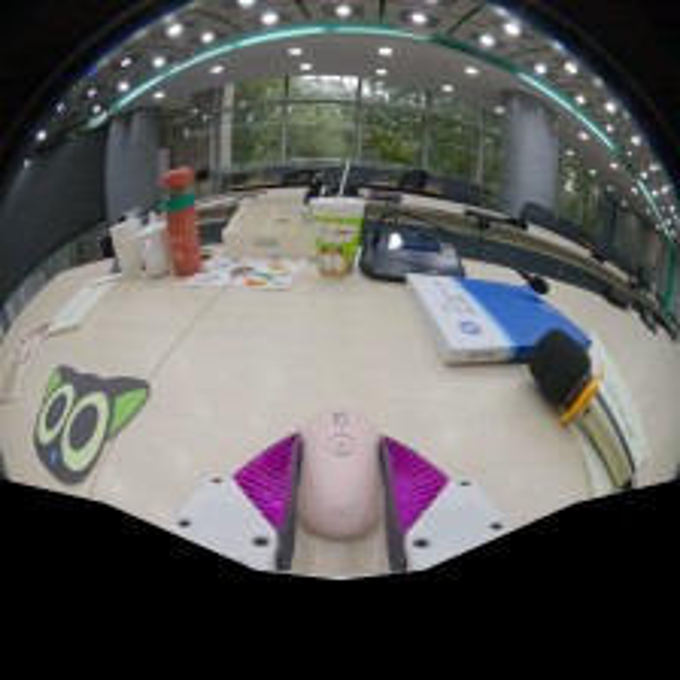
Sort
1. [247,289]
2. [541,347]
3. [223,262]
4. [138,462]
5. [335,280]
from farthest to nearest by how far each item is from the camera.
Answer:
[223,262] > [335,280] > [247,289] > [541,347] > [138,462]

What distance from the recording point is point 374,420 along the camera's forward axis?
8.72 inches

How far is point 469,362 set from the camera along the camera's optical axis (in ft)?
0.94

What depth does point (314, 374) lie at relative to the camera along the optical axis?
26.4 cm

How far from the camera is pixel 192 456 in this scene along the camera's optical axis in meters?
0.18

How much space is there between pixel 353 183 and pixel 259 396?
250.3 centimetres

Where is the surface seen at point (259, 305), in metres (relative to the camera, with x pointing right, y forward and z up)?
(-0.117, 0.372, 0.049)

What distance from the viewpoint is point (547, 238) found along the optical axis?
4.591 feet

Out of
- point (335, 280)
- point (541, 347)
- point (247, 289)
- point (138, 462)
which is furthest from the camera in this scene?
point (335, 280)

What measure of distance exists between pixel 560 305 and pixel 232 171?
5.43 metres

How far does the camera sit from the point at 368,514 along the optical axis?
0.12m

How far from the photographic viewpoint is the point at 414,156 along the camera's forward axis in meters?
3.95

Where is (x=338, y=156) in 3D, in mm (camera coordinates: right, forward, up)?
(-36, 3993, 3316)

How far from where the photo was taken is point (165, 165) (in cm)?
354.0

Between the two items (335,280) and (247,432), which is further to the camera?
(335,280)

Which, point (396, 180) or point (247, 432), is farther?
point (396, 180)

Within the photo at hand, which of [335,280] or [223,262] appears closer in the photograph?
[335,280]

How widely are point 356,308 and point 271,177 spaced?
13.707 ft

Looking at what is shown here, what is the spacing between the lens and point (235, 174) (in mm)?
3764

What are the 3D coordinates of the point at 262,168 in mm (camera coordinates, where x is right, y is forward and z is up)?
(-1450, 4049, 3179)

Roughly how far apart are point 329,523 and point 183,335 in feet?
0.96

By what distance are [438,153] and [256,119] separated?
3.48 m

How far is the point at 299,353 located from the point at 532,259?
2.65 m
